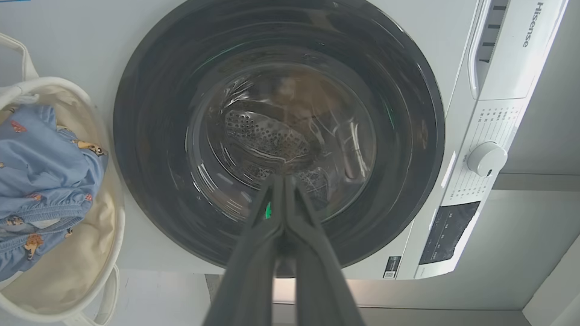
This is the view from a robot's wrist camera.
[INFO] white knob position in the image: (486, 159)
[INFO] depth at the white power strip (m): can't see any white power strip
